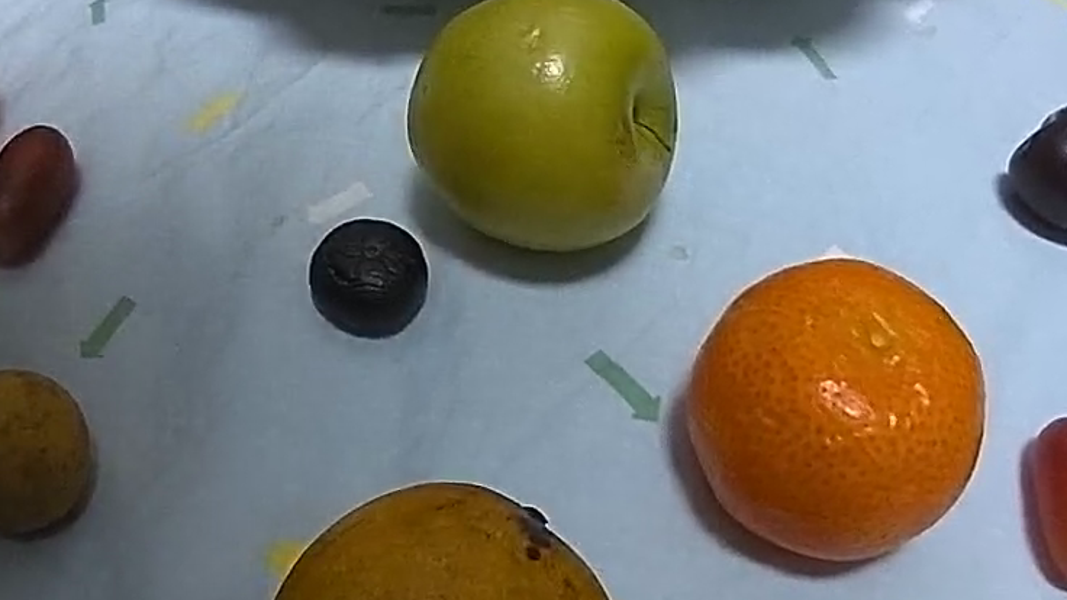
With the green apple in the right hand and the blueberry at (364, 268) in the left, each pinched across its width, which hand has the larger gap between its fingers, right arm or left arm?
=> right arm
Would a photo of the blueberry taken from the same distance as one of the green apple show it smaller?
=> yes
After swapping the positions of the blueberry and the green apple in an editor, which side of the green apple is the blueberry on, right or left?
=> right
Would a robot that believes the green apple is further left than the blueberry in this view be mistaken?
=> yes
